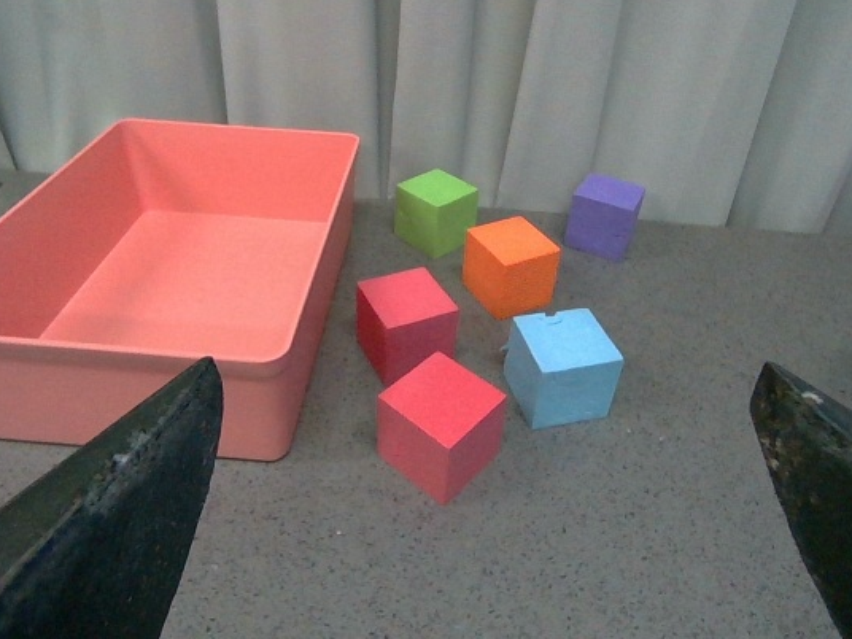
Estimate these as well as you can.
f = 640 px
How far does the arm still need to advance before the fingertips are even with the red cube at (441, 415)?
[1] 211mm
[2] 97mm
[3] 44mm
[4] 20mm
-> 1
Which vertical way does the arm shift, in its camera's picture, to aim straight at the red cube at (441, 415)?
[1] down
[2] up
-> 1
